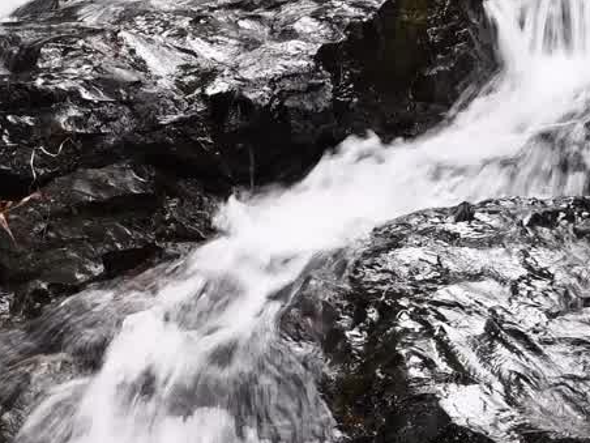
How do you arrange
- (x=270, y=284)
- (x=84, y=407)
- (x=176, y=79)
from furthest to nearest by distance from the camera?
1. (x=176, y=79)
2. (x=270, y=284)
3. (x=84, y=407)

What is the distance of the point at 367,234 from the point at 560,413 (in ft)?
4.93

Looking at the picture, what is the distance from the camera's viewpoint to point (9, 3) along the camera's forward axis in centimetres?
752

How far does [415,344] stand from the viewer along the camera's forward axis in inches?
146

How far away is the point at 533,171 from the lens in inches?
213

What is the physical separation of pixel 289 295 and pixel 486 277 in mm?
738

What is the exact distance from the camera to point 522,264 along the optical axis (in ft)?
14.1

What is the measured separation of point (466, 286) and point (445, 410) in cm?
79

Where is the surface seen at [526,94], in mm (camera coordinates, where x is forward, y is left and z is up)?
(6240, -1231, 678)

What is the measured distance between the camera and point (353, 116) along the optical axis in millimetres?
5803

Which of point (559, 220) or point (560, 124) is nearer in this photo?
point (559, 220)

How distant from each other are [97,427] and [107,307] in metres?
0.94

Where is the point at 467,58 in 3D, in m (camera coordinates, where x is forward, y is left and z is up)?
(6.25, -0.92, 0.88)

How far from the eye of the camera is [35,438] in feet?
12.1

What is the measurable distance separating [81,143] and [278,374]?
195 centimetres

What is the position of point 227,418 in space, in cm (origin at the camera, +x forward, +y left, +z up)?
(368, 22, -63)

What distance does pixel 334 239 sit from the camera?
5022 millimetres

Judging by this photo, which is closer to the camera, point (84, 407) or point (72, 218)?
point (84, 407)

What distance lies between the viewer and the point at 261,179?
5581 millimetres

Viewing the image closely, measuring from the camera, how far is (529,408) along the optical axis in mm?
3442

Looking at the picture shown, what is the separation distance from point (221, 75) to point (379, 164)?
89 cm

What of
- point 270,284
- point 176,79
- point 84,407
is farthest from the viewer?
point 176,79

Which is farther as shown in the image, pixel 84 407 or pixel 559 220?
pixel 559 220
